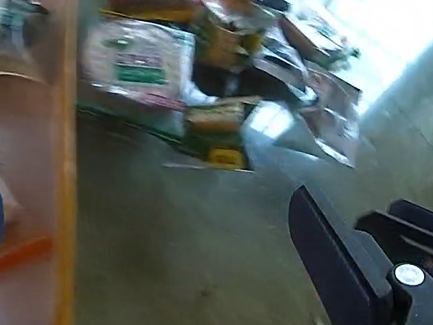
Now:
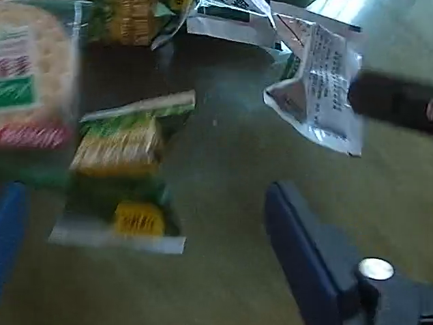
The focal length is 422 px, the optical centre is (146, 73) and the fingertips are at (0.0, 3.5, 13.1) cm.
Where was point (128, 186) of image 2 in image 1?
[222, 136]
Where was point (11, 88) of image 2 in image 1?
[150, 73]
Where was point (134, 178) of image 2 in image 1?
[227, 131]
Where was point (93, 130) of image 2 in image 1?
[197, 107]
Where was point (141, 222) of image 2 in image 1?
[227, 159]
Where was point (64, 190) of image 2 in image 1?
[177, 136]
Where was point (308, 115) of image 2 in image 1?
[321, 134]
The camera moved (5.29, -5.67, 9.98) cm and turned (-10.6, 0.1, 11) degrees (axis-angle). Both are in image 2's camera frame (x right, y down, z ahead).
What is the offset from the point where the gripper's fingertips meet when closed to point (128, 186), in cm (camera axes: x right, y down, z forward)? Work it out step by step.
Match in image 1: (222, 136)
Lens distortion: small
Without the rotation = (222, 136) rotated by (10.6, -0.1, -11) degrees = (224, 42)
Parallax in y = 42 - 186 = -144 px
Pixels from centre = 42 - 73 = -31 px
Depth = (focal length × move down - pixels from centre × move ahead) / parallax = (422 × (-5.67) - (-31) × 9.98) / (-144) = (-2392.74 - (-309.38)) / (-144) = -2083.36 / (-144) = 14.5 cm
Right of the camera = (x - centre x) × depth / focal length = (128 - 146) × 14.5 / 422 = -0.6 cm
Down from the camera = (y - centre y) × depth / focal length = (186 - 73) × 14.5 / 422 = 3.9 cm
Offset = (right, down, depth) - fingertips = (-0.6, 3.9, 14.5) - (0.0, 3.5, 13.1) = (-0.6, 0.4, 1.4) cm
Would closing now pinch that exact spot? maybe
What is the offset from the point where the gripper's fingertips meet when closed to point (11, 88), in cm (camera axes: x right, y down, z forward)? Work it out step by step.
Match in image 1: (150, 73)
Lens distortion: small
Without the rotation = (150, 73) rotated by (10.6, -0.1, -11) degrees = (142, -6)
Parallax in x = 142 - 11 = 131 px
Pixels from centre = 142 - 146 = -4 px
Depth = (focal length × move right - pixels from centre × move ahead) / parallax = (422 × 5.29 - (-4) × 9.98) / 131 = (2232.38 - (-39.92)) / 131 = 2272.3 / 131 = 17.3 cm
Right of the camera ≈ -5.7 cm
Down from the camera ≈ 0.6 cm
Offset = (right, down, depth) - fingertips = (-5.7, 0.6, 17.3) - (0.0, 3.5, 13.1) = (-5.7, -2.9, 4.2) cm
Would closing now pinch that exact spot? no
